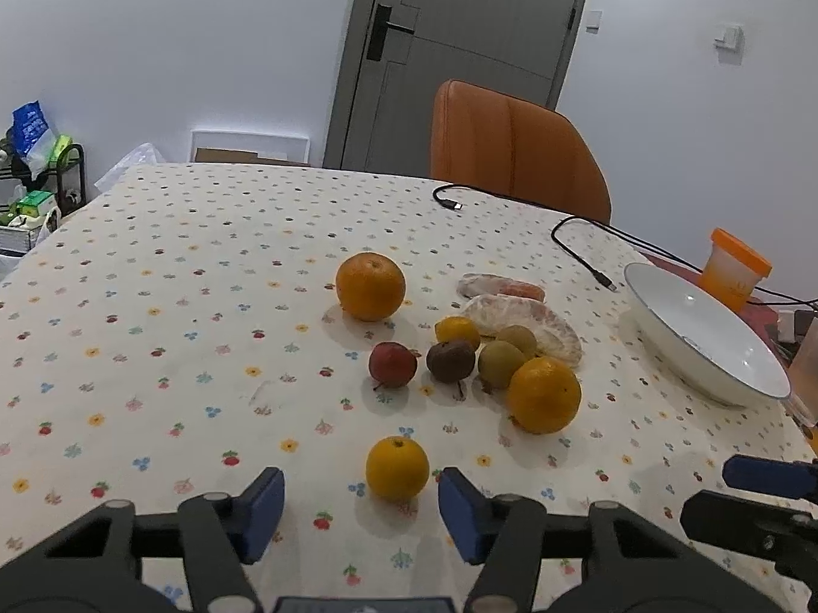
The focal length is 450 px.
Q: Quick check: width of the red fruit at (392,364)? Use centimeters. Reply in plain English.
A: From the image, the width of the red fruit at (392,364) is estimated at 2.5 centimeters.
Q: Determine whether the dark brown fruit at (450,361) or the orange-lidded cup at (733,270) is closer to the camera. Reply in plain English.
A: For the dark brown fruit at (450,361) versus the orange-lidded cup at (733,270), closer to the camera is the dark brown fruit.
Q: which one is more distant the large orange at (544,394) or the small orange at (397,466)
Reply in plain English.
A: In this photo, of the large orange at (544,394) and the small orange at (397,466), the more distant one is the large orange.
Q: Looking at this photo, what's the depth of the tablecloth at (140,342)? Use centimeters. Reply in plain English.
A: The tablecloth at (140,342) has a depth from the camera of 22.1 centimeters.
